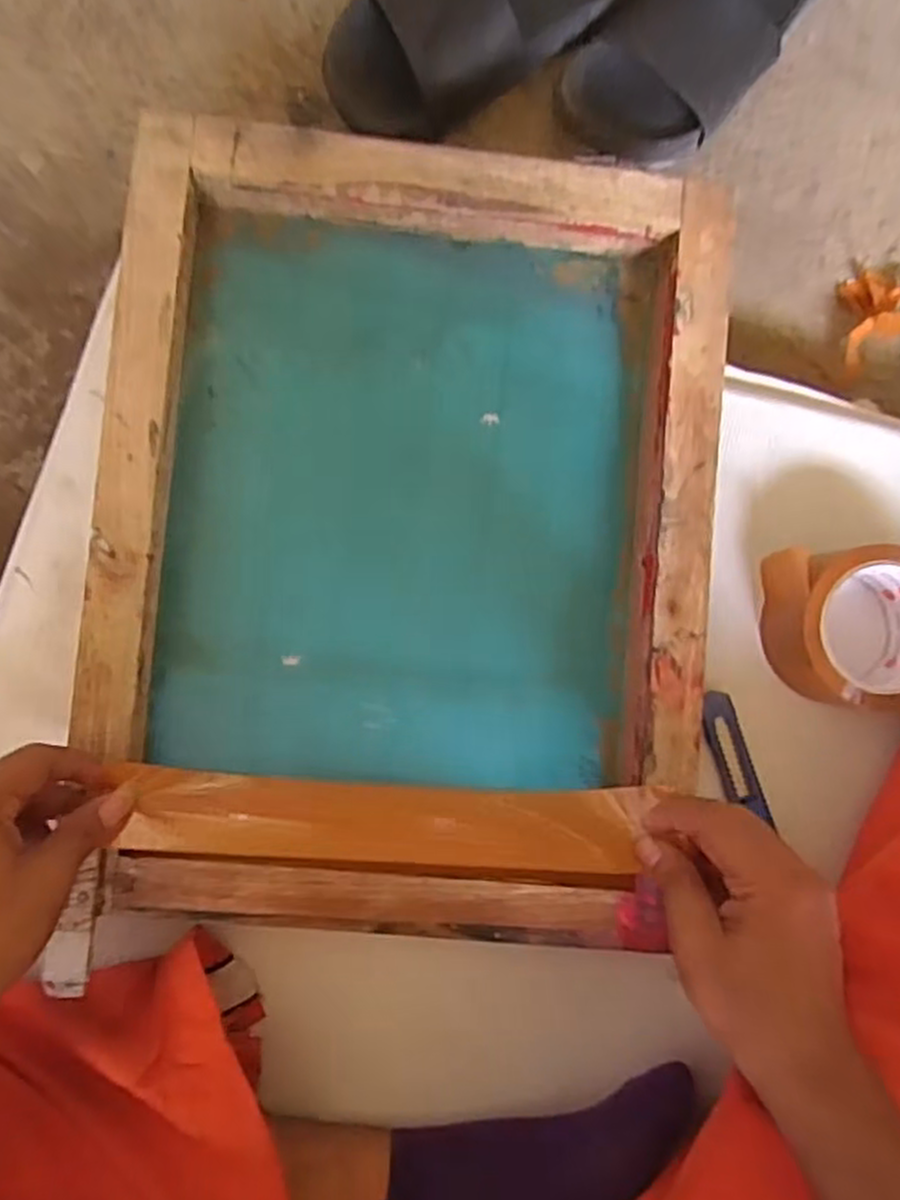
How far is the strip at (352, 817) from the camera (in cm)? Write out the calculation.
Edge pixels: (130, 817), (637, 838)
True size: about 29.6 cm
Apparent size = sqrt((637 - 130)^2 + (838 - 817)^2) = 507 px
Focal length: about 760 px
Distance from the camera = focal length * true size / apparent size = 760 * 29.6 / 507 = 44.4 cm
